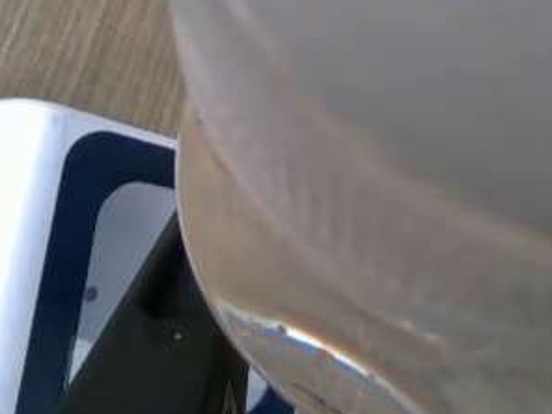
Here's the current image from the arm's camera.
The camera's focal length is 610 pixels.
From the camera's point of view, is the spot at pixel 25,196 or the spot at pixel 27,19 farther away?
spot at pixel 27,19
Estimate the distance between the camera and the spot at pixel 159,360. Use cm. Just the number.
8.0
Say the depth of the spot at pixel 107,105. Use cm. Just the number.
21.6
